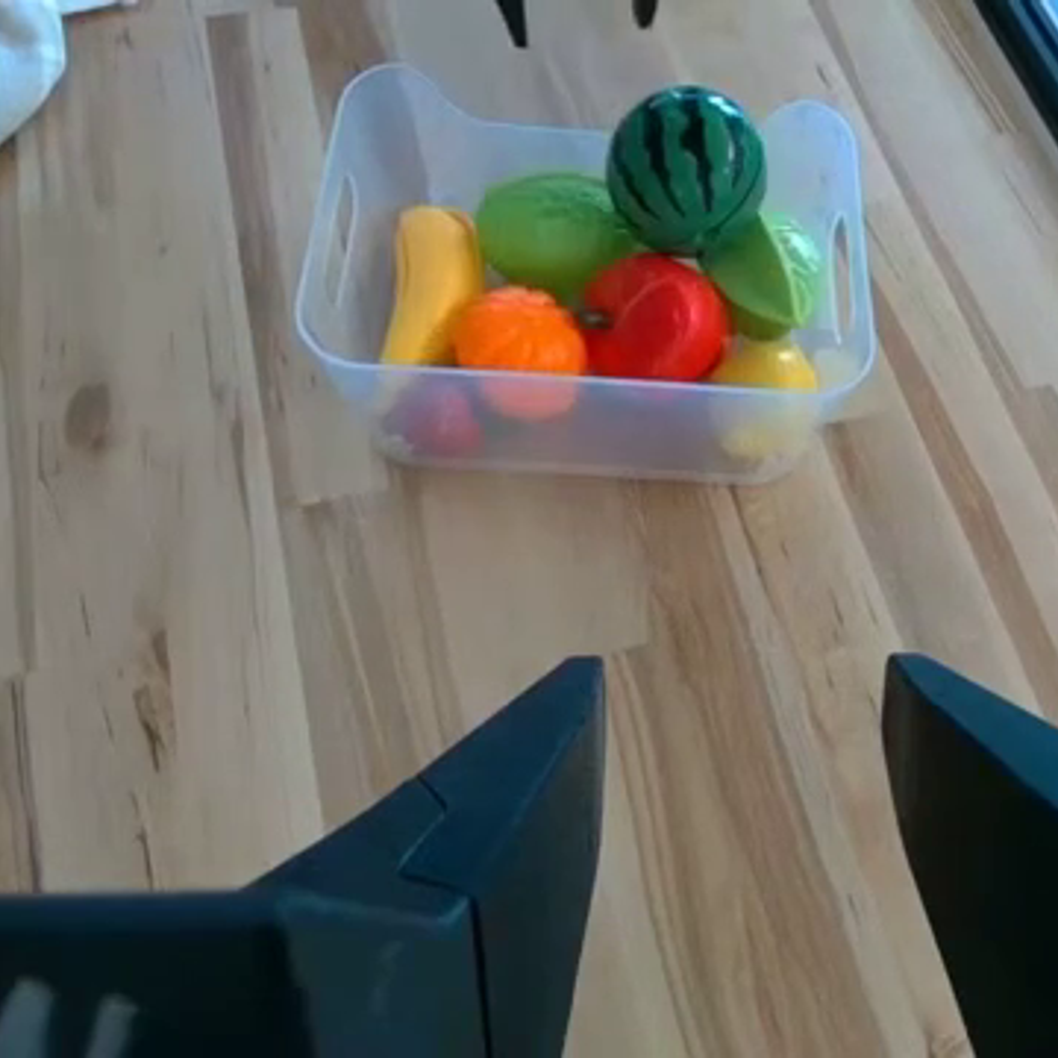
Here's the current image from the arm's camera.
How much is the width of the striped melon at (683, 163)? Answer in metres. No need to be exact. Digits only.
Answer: 0.06
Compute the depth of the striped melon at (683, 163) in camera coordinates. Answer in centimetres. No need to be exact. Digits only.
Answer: 35
